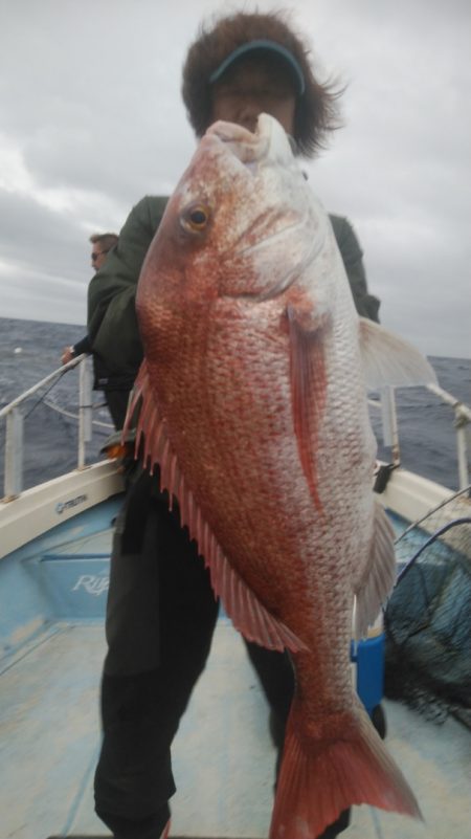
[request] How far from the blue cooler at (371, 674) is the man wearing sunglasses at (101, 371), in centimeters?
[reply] 201.1
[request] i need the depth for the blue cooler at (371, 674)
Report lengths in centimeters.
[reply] 132.7
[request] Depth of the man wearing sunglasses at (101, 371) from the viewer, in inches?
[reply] 115.0
